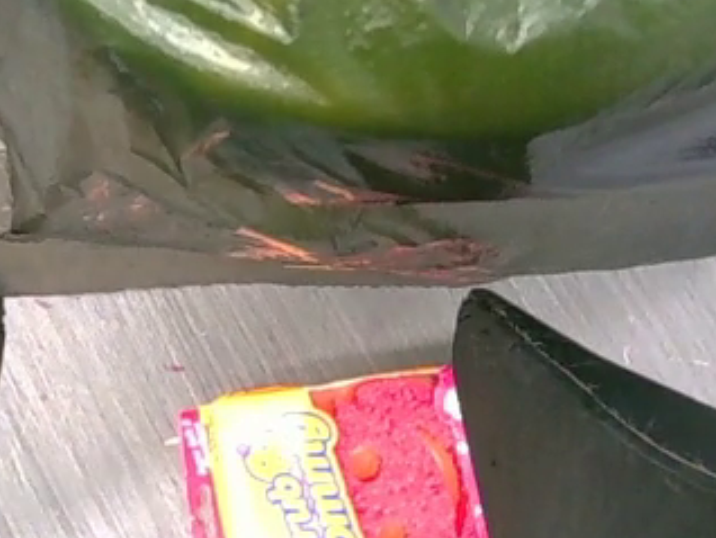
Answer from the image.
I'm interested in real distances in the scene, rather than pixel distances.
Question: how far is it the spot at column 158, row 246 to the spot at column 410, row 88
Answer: ~0.052 m

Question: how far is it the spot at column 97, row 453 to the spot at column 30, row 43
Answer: ~0.376 m

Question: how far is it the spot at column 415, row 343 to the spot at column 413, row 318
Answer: ~0.012 m

